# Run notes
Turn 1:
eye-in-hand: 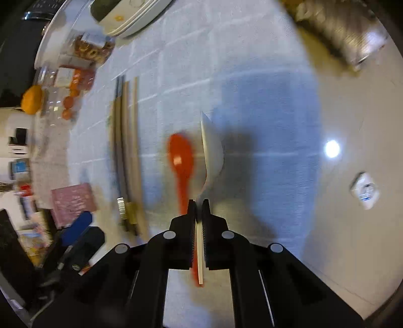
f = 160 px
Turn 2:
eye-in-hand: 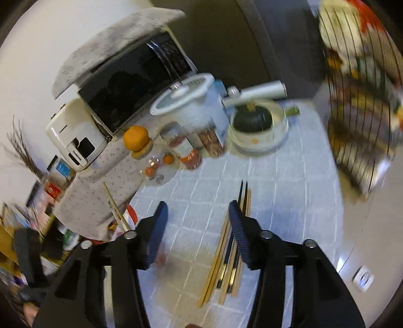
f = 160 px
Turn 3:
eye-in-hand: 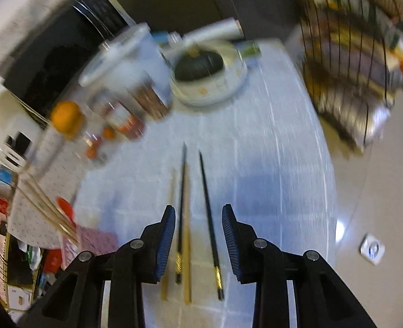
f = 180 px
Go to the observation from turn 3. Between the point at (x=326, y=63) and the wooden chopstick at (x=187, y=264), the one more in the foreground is the wooden chopstick at (x=187, y=264).
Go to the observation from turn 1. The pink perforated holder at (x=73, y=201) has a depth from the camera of 9.2 inches.
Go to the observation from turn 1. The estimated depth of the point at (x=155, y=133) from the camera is 6.6 inches.
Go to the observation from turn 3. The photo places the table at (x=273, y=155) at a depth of 10.3 inches.
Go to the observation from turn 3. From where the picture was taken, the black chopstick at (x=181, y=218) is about 10.8 inches away.
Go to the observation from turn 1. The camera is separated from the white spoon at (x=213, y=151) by 4.8 inches.
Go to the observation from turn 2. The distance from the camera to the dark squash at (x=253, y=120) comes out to 13.1 inches.
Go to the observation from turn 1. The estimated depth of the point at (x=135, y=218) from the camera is 7.9 inches.
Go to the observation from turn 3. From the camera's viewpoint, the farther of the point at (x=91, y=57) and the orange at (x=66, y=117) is the point at (x=91, y=57).
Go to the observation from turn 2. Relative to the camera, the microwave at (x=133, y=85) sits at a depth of 20.1 inches.
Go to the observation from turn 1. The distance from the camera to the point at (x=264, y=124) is 4.4 inches.
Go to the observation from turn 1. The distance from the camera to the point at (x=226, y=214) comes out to 5.3 inches.
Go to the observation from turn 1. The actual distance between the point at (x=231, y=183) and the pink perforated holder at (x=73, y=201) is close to 12.1 inches.
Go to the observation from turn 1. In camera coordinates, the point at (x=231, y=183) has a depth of 5.1 inches.
